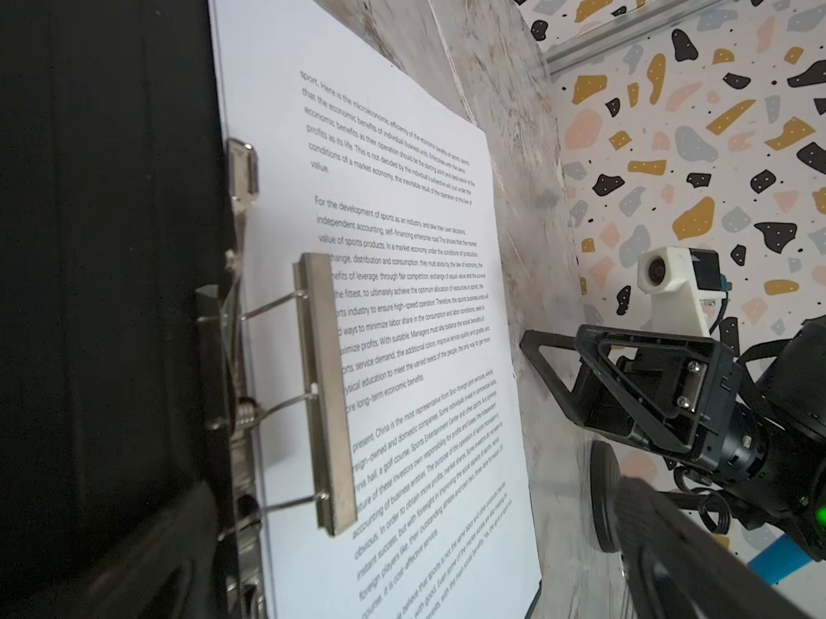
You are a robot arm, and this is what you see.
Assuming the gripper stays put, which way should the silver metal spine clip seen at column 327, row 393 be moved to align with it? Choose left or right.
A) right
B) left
A) right
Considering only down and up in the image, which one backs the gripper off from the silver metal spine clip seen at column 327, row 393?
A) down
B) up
A) down
